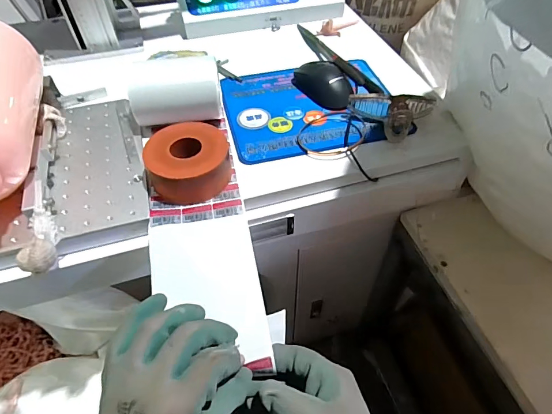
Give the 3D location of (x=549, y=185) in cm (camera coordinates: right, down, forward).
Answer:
(27.2, -2.1, 36.7)

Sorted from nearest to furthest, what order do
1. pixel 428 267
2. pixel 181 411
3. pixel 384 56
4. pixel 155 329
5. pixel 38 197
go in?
pixel 181 411 < pixel 155 329 < pixel 38 197 < pixel 428 267 < pixel 384 56

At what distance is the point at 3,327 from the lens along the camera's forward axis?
35.94 inches

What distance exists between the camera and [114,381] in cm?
28.2

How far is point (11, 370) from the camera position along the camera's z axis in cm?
86.8

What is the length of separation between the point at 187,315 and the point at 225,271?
0.255 feet

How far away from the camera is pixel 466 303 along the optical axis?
1.622ft

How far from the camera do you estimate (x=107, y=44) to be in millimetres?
677

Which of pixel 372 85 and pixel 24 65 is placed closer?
pixel 24 65

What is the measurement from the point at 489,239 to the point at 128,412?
0.542 meters

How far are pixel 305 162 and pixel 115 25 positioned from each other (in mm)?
497

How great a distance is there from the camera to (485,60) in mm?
338

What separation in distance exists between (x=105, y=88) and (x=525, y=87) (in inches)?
22.24

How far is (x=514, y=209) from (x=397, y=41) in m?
0.746

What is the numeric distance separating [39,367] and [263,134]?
63.9 centimetres

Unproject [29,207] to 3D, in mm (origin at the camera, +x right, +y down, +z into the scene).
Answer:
(-262, 0, 400)

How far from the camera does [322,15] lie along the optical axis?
75.4 cm

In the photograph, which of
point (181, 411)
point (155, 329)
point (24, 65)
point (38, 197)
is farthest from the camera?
point (24, 65)

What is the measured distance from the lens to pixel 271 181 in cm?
47.3

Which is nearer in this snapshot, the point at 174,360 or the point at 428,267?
the point at 174,360

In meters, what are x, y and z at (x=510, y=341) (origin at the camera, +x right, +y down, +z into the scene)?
(0.297, 0.171, 0.468)

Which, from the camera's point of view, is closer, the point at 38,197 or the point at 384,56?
the point at 38,197

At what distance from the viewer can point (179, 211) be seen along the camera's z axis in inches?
17.50
